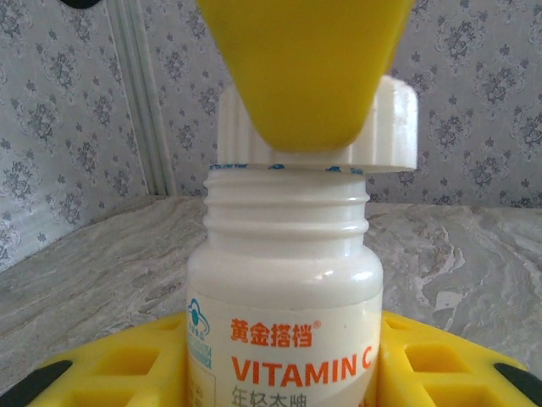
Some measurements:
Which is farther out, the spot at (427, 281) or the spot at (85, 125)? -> The spot at (85, 125).
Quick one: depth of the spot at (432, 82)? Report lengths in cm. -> 50.0 cm.
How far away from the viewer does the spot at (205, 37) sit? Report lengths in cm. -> 56.5 cm.
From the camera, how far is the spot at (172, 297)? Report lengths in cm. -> 33.7 cm.
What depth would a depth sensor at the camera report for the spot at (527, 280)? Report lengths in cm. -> 31.9 cm.
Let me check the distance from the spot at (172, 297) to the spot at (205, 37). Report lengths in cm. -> 44.2 cm.
